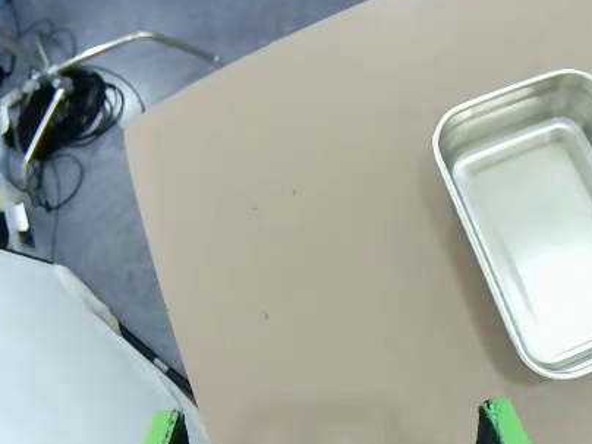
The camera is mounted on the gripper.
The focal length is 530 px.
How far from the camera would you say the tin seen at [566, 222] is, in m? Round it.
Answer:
Depth: 0.34 m.
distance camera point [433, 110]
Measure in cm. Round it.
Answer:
It's about 40 cm away.
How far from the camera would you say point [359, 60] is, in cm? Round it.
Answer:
Estimated at 43 cm.
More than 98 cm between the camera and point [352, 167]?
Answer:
no
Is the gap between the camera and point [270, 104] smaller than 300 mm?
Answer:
no
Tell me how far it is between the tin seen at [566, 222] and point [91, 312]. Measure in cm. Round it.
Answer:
That's roughly 141 cm.
